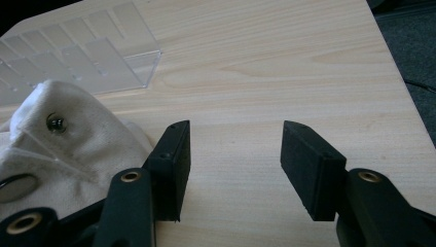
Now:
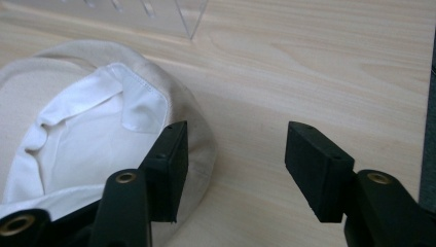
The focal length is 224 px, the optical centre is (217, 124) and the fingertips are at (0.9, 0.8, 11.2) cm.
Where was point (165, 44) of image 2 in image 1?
[122, 99]
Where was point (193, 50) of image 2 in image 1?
[149, 96]
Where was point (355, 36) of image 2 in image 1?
[298, 39]
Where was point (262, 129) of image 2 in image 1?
[222, 146]
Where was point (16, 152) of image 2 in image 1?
out of view
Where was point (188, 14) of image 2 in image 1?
[142, 70]
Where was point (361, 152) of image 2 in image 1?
[346, 138]
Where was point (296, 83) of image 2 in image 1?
[251, 93]
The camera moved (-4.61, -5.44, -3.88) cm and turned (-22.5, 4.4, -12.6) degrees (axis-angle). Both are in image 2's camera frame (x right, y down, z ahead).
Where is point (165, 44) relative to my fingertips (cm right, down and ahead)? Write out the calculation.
Match in image 1: (122, 99)
Lens distortion: small
With the camera's turn undone = (122, 99) rotated by (22.5, -4.4, 12.6) degrees = (104, -30)
Shift in y = -30 - 44 = -74 px
Pixels from centre = -30 - 124 = -154 px
Depth = (focal length * move down - pixels from centre * move ahead) / shift = (224 * (-5.44) - (-154) * (-3.88)) / (-74) = (-1218.56 - 597.52) / (-74) = -1816.08 / (-74) = 24.5 cm
Right of the camera = (x - centre x) * depth / focal length = (165 - 217) * 24.5 / 224 = -5.7 cm
Down from the camera = (y - centre y) * depth / focal length = (44 - 124) * 24.5 / 224 = -8.8 cm
Offset = (right, down, depth) - fingertips = (-5.7, -8.8, 24.5) - (0.9, 0.8, 11.2) = (-6.6, -9.6, 13.3) cm
Is that point where the fingertips would close? no
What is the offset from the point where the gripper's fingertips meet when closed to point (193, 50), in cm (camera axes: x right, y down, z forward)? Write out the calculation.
Match in image 1: (149, 96)
Lens distortion: small
With the camera's turn undone = (149, 96) rotated by (22.5, -4.4, 12.6) degrees = (137, -25)
Shift in y = -25 - 50 = -75 px
Pixels from centre = -25 - 124 = -149 px
Depth = (focal length * move down - pixels from centre * move ahead) / shift = (224 * (-5.44) - (-149) * (-3.88)) / (-75) = (-1218.56 - 578.12) / (-75) = -1796.68 / (-75) = 24.0 cm
Right of the camera = (x - centre x) * depth / focal length = (193 - 217) * 24.0 / 224 = -2.6 cm
Down from the camera = (y - centre y) * depth / focal length = (50 - 124) * 24.0 / 224 = -7.9 cm
Offset = (right, down, depth) - fingertips = (-2.6, -7.9, 24.0) - (0.9, 0.8, 11.2) = (-3.5, -8.7, 12.8) cm
Is that point where the fingertips would close? no
